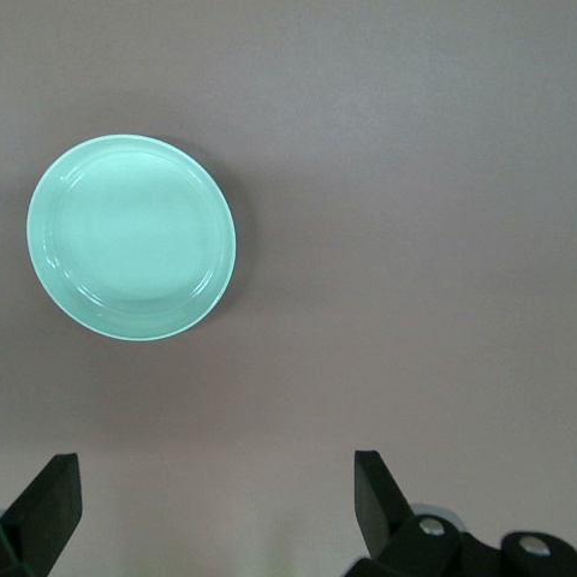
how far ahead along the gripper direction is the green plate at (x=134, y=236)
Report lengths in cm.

I'd say 30.8 cm.

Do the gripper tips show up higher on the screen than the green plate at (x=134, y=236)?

No.

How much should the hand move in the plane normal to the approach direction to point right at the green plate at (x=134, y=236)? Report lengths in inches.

It's 3.9 in to the left and 3.1 in up in the gripper's frame.

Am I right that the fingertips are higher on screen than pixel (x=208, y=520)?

Yes.

